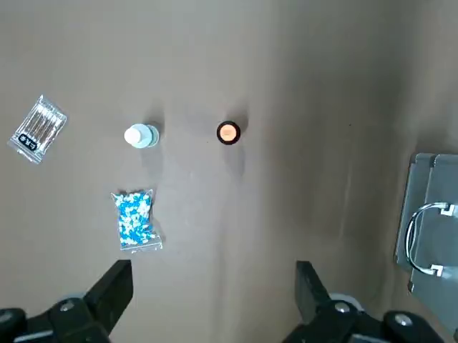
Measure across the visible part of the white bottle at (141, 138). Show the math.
True size ~ 4.5 cm
Edge pixels: (141, 123), (141, 148)
Size in pixels = 148 - 123 = 25 px
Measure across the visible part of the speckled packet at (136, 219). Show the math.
True size ~ 13.1 cm
Edge pixels: (132, 193), (142, 249)
Size in pixels = sqrt((142 - 132)**2 + (249 - 193)**2) = 57 px
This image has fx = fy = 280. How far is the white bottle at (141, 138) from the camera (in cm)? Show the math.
Distance = focal length * true size / size in pixels = 280 * 4.5 / 25 = 50.4 cm
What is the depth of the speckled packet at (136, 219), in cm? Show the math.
Distance = focal length * true size / size in pixels = 280 * 13.1 / 57 = 64.4 cm
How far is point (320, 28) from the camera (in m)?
0.558
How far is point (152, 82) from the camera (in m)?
0.577
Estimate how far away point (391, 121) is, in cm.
57.8
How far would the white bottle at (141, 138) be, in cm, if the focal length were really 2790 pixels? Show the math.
Distance = focal length * true size / size in pixels = 2790 * 4.5 / 25 = 502.2 cm
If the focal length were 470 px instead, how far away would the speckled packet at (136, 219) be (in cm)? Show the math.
Distance = focal length * true size / size in pixels = 470 * 13.1 / 57 = 108.0 cm
